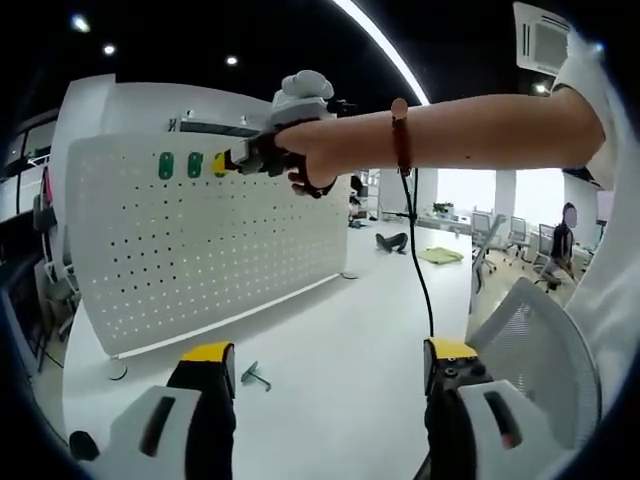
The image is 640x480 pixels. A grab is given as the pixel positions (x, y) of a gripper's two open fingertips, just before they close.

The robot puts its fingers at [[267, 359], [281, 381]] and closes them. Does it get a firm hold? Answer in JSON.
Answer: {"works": false, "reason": "misses"}

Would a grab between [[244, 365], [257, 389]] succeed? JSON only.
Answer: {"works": true}

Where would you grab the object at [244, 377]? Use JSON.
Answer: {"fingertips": [[246, 362], [255, 390]]}

